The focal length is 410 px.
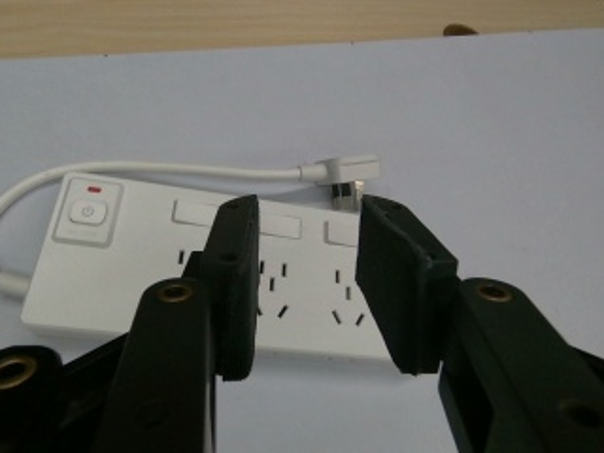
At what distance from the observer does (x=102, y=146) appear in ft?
0.840

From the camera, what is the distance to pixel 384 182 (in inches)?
11.87

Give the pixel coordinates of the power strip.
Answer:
(165, 274)

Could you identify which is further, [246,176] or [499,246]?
[499,246]

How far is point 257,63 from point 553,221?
26.2cm

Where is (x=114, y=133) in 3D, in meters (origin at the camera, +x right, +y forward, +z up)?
(-0.123, 0.262, 0.061)

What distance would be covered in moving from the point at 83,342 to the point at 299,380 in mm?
117

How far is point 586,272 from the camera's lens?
31.5 centimetres

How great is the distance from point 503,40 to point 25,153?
42.4 centimetres

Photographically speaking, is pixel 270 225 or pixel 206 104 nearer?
pixel 270 225

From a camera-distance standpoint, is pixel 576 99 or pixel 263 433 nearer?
pixel 263 433

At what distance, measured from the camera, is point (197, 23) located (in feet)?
1.129

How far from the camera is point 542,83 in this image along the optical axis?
395mm

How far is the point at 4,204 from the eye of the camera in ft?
0.727

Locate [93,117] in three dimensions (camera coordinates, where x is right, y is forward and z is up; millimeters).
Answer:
(-138, 262, 72)

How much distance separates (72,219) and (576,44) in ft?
1.644

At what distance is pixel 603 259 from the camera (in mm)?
326

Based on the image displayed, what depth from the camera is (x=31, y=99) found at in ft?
0.838
